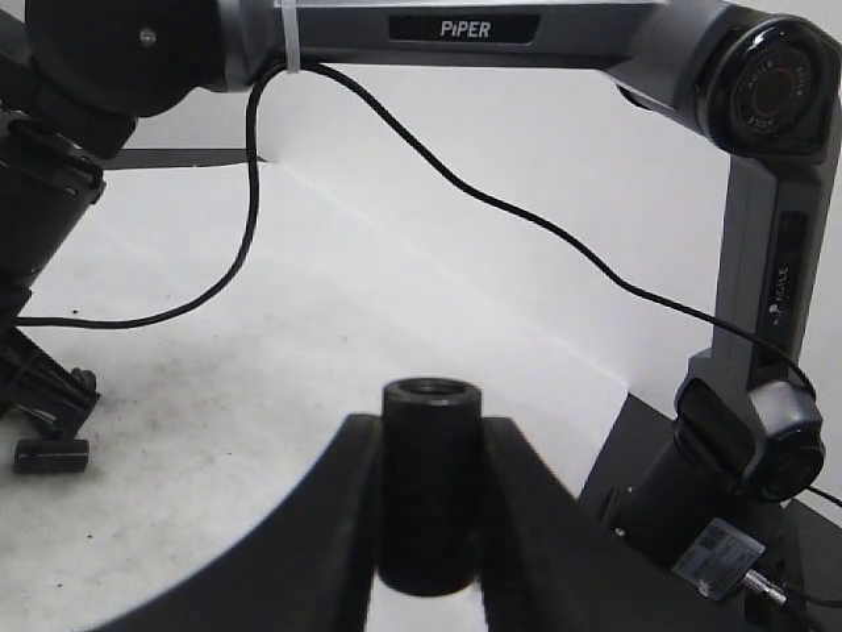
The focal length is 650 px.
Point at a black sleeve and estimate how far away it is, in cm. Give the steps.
Pixel: (433, 481)
Opposite edges: (428, 597), (435, 378)
Apparent span = √((435 − 428)² + (597 − 378)²) = 219 px
Real span ≈ 3.5 cm
Distance = focal length × real span ÷ apparent span = 650 × 3.5 ÷ 219 = 10.4 cm
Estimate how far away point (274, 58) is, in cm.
30.5
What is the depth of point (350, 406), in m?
0.524
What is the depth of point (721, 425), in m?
0.448
